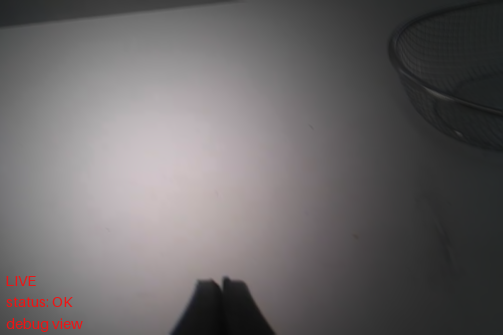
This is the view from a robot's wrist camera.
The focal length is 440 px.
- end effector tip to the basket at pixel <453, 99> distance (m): 0.272
